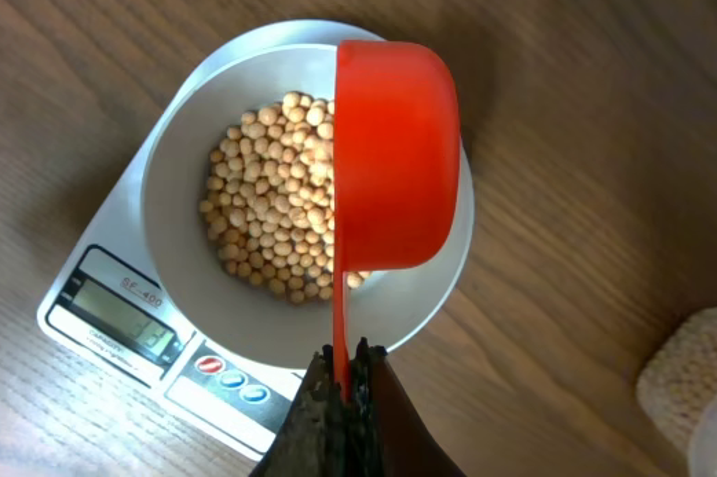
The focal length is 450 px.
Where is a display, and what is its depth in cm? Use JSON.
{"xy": [97, 300], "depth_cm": 22.5}
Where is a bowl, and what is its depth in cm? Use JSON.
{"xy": [267, 330], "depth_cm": 18.4}
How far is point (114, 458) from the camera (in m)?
0.261
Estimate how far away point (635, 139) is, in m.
0.249
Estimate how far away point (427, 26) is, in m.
0.231
